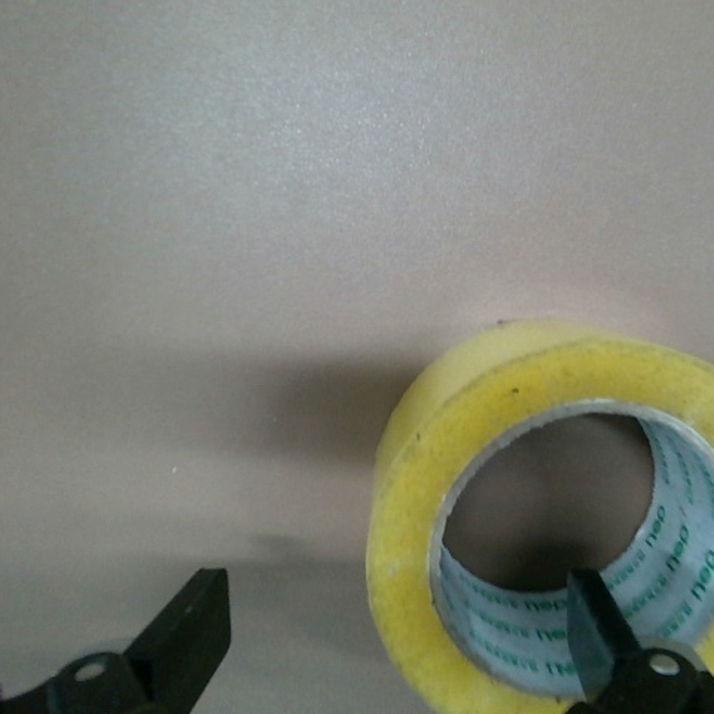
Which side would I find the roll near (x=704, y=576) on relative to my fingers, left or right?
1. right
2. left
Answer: 1.
